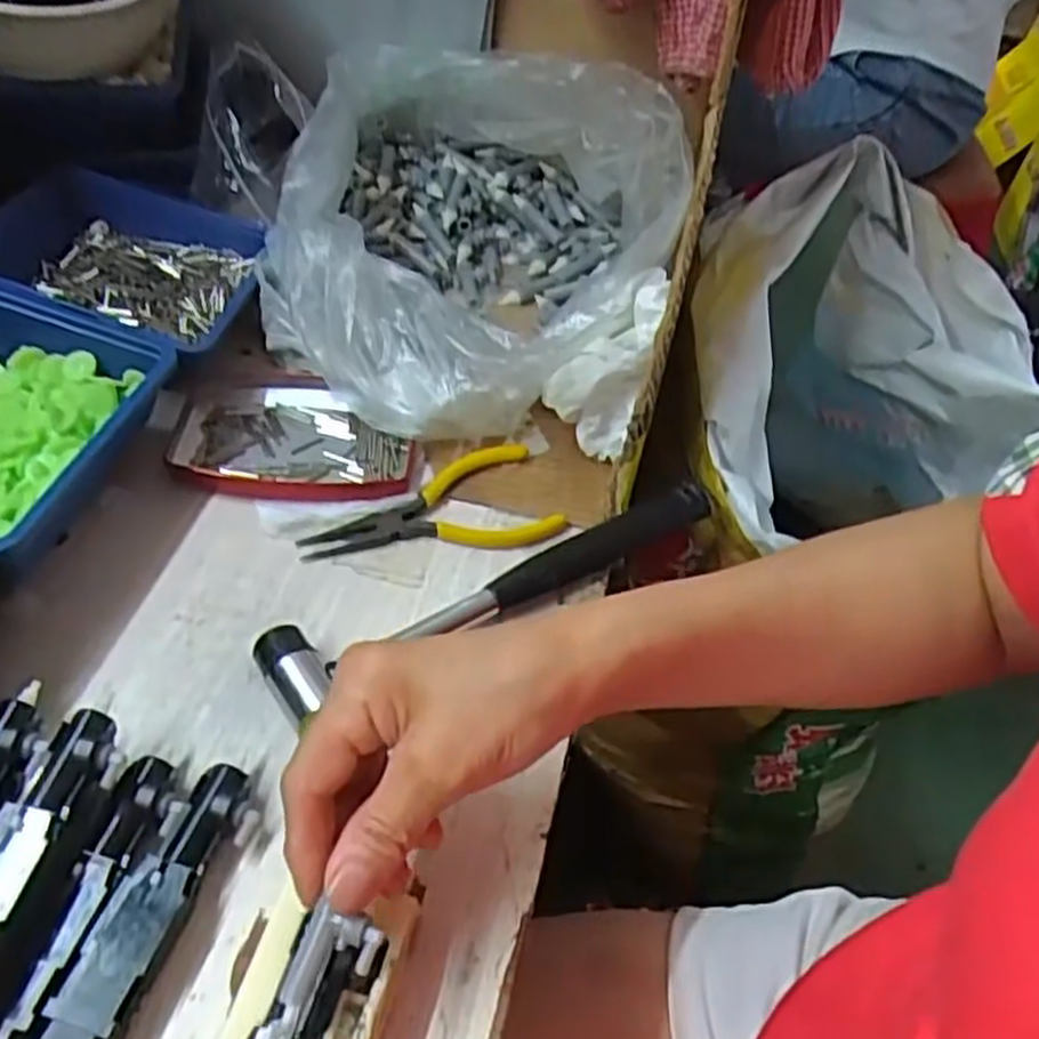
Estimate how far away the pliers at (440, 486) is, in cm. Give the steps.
Edge pixels: (298, 546), (561, 513)
True span parallel to the image plane ≈ 13.3 cm
Span in the image = √((561 - 298)² + (546 - 513)²) = 265 px
Focal length ≈ 890 px
Distance from the camera = focal length × true span / span in the image = 890 × 13.3 / 265 = 44.7 cm
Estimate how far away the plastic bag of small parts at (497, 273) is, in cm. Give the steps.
Edge pixels: (262, 254), (673, 251)
True span parallel to the image plane ≈ 24.2 cm
Span in the image = √((673 - 262)² + (254 - 251)²) = 411 px
Distance from the camera = focal length × true span / span in the image = 890 × 24.2 / 411 = 52.4 cm
